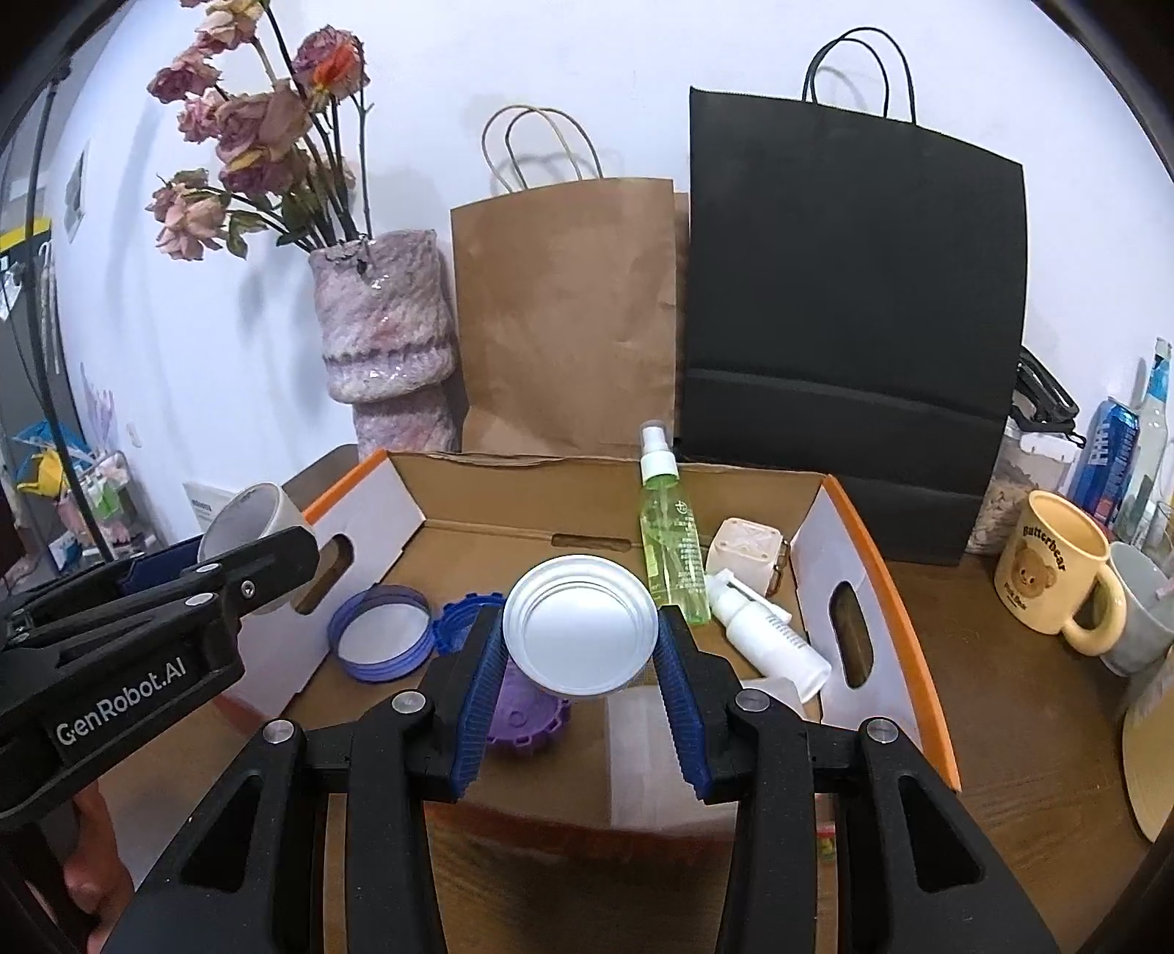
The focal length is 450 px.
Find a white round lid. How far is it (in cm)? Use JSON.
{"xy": [577, 621], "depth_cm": 11.4}
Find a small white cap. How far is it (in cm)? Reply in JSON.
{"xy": [658, 461], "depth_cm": 26.5}
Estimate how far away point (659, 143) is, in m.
0.288
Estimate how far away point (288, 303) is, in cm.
47.6
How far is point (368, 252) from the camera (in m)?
0.291
